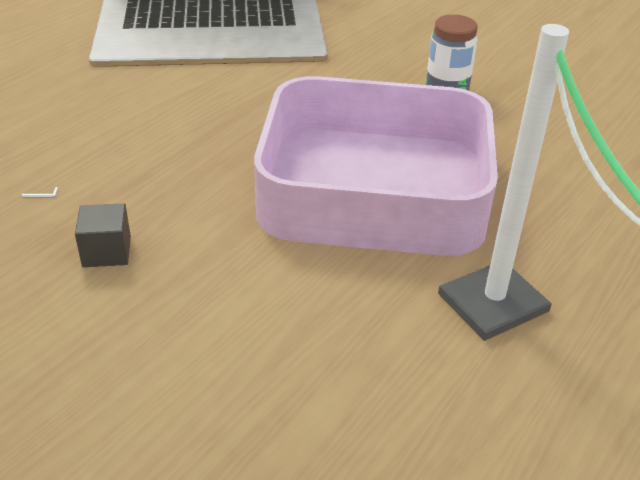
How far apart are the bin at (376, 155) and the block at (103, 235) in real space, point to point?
My estimate is 35.9 cm.
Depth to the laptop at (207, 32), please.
123.5 cm, roughly.
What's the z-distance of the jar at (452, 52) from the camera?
I'd estimate 106.8 cm.
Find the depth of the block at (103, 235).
It's about 82.2 cm away.
